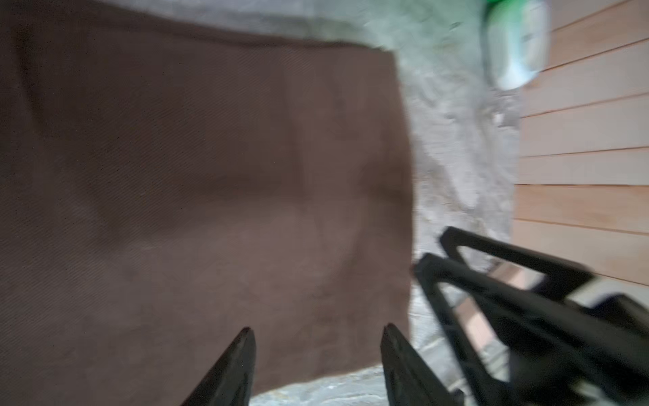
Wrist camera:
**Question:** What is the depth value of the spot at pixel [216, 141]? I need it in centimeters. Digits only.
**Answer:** 14.5

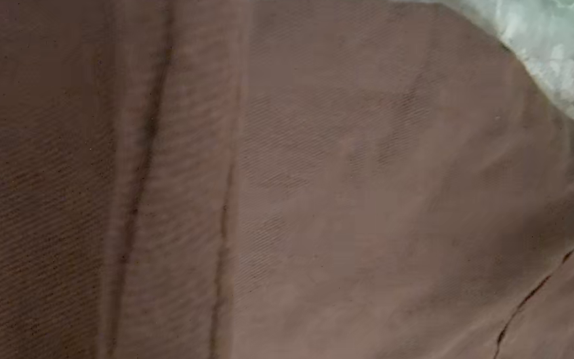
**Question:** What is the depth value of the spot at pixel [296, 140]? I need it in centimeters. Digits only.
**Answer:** 17.8

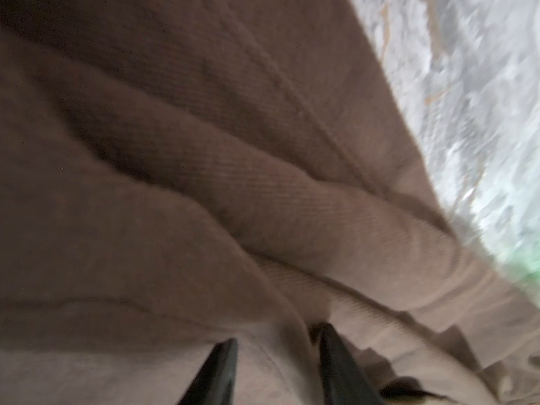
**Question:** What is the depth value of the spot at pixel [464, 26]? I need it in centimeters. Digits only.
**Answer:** 7.5

